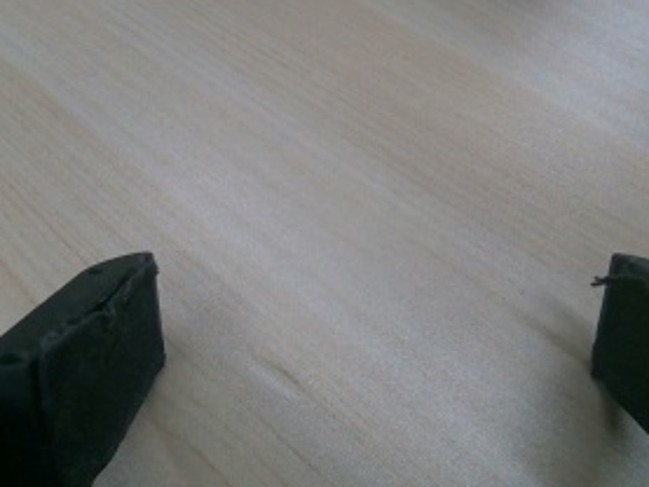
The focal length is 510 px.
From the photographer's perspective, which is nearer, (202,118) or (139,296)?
(139,296)

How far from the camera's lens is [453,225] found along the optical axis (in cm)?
12.2

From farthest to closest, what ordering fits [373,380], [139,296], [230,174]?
[230,174]
[373,380]
[139,296]

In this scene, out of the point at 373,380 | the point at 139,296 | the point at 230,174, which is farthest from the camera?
the point at 230,174

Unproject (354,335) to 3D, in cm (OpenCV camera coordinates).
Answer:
(0.7, 2.0, 11.0)

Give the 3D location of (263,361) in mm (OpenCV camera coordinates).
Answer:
(-13, 25, 107)

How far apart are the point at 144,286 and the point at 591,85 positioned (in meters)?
0.13

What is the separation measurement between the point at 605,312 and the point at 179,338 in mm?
83

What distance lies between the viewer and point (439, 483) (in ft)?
0.32

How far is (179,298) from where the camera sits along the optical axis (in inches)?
4.47

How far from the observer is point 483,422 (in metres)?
0.10

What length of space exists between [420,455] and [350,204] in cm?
5.8

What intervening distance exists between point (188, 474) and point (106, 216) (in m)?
0.06

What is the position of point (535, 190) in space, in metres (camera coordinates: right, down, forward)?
(0.053, -0.013, 0.127)

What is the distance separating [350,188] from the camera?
12.7 cm

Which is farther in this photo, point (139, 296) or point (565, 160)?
point (565, 160)

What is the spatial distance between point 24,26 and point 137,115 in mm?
53

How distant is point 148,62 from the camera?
147 millimetres

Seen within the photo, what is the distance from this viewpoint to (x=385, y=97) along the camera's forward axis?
0.14 metres

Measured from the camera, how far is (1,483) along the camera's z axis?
0.199 ft

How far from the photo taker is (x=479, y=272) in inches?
4.58

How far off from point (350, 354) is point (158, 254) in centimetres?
5.0

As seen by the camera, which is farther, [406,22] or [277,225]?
[406,22]
